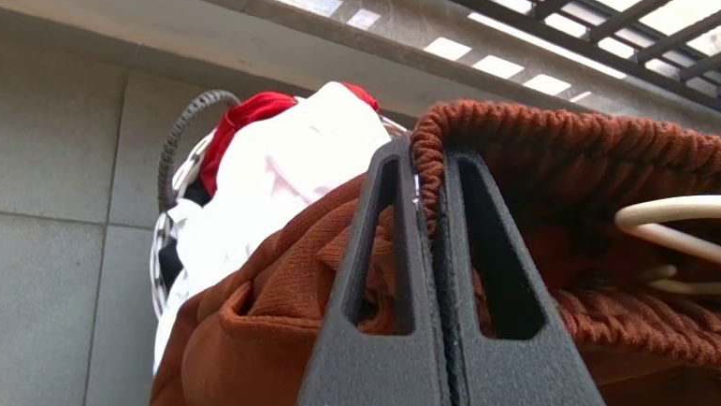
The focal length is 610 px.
* **point <237, 202> distance to camera:** 57.8 cm
* **depth of point <502, 12>:** 104.7 cm
* **direct distance point <502, 12>–point <689, 114>:** 61.6 cm
* **point <689, 114> depth from viewpoint:** 137.0 cm
* **point <282, 115> range from camera:** 59.7 cm
* **3D dist point <247, 136> to point <282, 115>:** 4.0 cm
